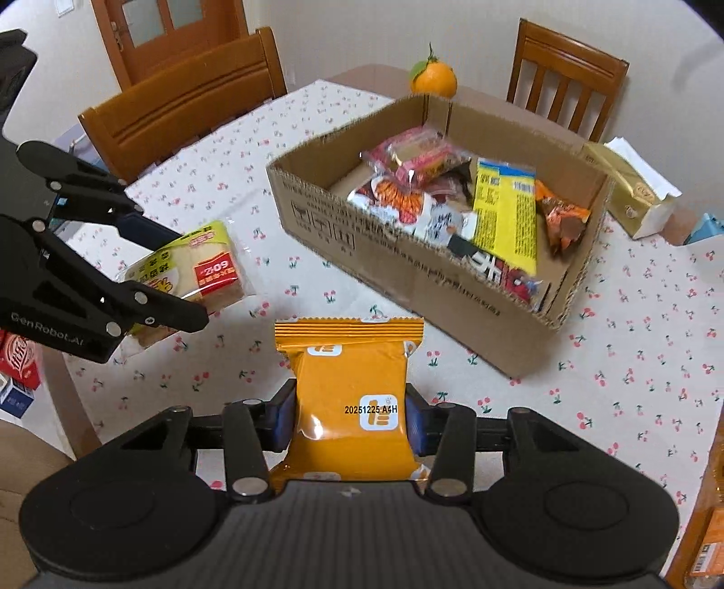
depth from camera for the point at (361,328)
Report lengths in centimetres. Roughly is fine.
15
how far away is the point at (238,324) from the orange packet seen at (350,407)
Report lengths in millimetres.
179
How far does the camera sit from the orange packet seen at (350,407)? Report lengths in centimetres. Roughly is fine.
12
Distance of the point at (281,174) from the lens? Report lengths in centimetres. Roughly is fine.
25
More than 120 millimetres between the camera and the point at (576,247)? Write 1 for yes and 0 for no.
1
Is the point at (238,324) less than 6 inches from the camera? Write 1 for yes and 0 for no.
0
